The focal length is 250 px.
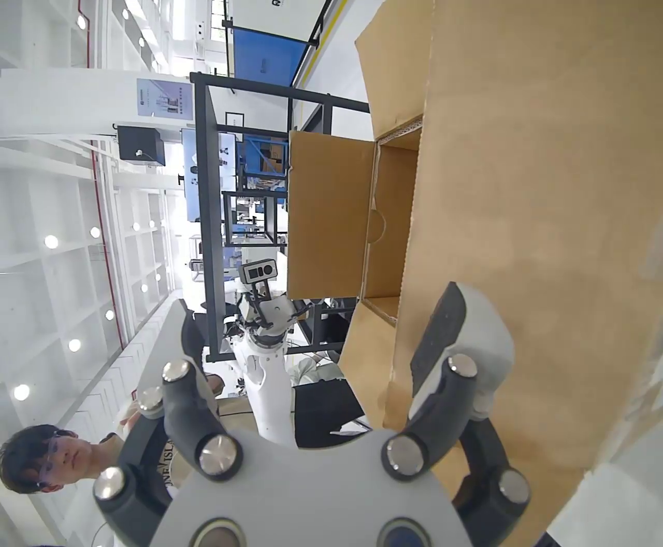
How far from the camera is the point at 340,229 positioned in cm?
38.0

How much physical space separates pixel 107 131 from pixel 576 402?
425.8cm

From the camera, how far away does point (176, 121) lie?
9.961 ft

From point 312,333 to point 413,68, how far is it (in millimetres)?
794

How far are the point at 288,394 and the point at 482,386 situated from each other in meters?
0.482

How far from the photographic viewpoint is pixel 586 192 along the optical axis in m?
0.123

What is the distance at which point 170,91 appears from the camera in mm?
2920

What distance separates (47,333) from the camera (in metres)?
3.272

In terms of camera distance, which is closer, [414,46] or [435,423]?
[435,423]

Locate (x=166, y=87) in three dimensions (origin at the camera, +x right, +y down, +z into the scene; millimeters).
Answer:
(-1957, -2343, 2892)

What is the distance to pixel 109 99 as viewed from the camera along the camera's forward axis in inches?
106.45

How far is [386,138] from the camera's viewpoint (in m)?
0.315

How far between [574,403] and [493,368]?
0.116m

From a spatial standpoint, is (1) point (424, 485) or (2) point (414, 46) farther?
(2) point (414, 46)

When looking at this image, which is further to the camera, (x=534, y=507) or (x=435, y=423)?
(x=534, y=507)

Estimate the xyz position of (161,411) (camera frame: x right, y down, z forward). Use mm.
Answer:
(-49, 40, 74)

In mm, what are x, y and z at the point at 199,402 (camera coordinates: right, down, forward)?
(-35, 36, 70)

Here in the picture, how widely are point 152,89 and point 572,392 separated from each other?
4245 millimetres

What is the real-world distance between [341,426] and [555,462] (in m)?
0.909

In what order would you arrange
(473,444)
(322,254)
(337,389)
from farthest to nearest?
1. (337,389)
2. (322,254)
3. (473,444)

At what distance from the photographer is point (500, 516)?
5.8cm

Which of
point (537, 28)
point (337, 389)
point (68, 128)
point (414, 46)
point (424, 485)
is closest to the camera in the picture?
point (424, 485)

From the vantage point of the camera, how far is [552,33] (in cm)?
12.0
